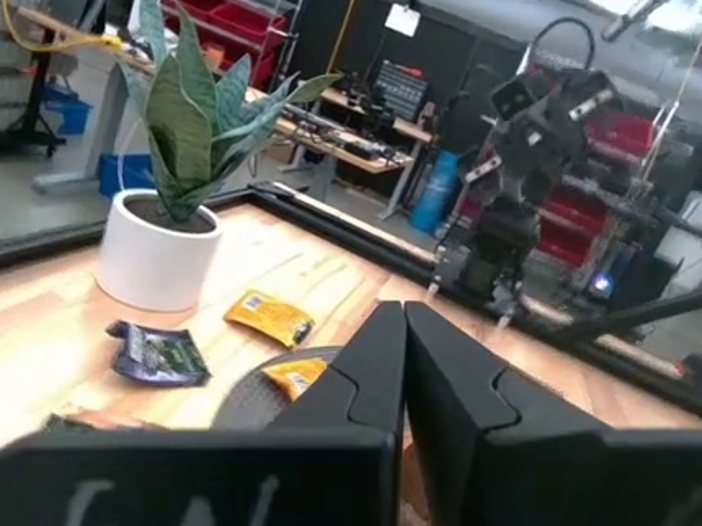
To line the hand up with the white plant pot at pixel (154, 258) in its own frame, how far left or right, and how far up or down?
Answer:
Left: 17.6 centimetres / down: 10.8 centimetres.
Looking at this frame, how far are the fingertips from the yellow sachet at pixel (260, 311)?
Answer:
39.8 centimetres.
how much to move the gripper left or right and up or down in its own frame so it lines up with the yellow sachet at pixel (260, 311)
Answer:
Left: 10.1 centimetres / down: 17.7 centimetres.
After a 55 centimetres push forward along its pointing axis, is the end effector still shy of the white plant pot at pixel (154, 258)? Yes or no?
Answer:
No.
